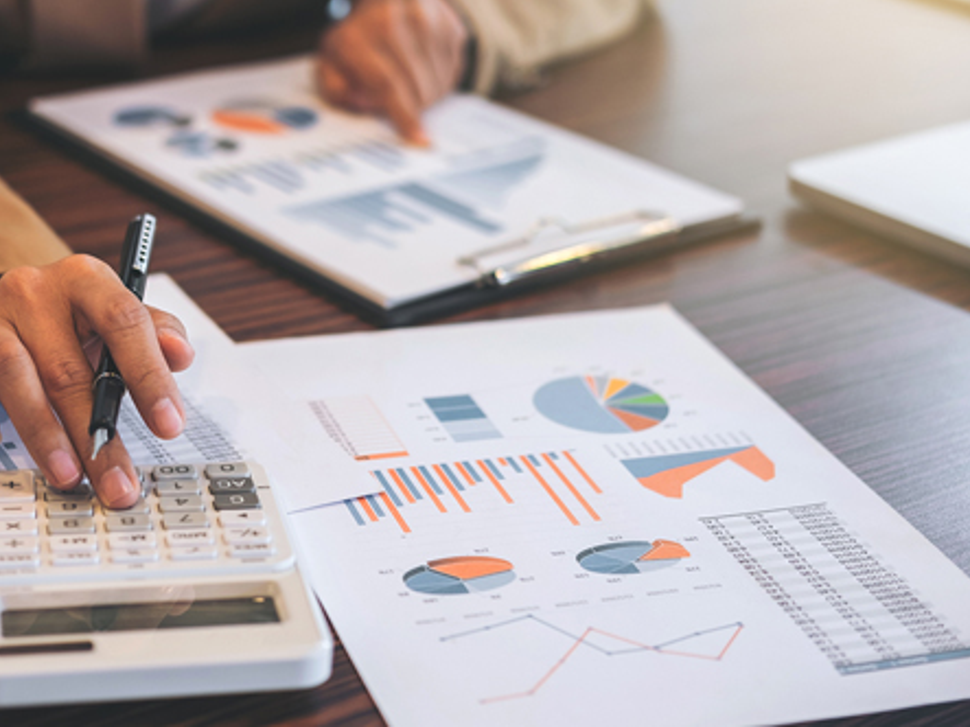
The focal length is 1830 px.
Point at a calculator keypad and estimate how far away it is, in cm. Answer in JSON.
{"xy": [128, 535], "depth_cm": 66.9}
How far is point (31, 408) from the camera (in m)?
0.712
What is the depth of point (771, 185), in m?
1.063
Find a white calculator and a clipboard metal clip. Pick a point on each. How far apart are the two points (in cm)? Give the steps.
White calculator: pixel (134, 590), depth ~ 64.6 cm
Clipboard metal clip: pixel (566, 248), depth ~ 93.4 cm
Difference across the image ~ 22.0 cm
Depth difference = 93.4 - 64.6 = 28.8 cm
Straight-line distance = sqrt(difference across the image**2 + depth difference**2) = sqrt(22.0**2 + 28.8**2) = 36.2 cm
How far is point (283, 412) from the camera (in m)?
0.784
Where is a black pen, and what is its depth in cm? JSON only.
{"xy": [108, 368], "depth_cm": 73.2}
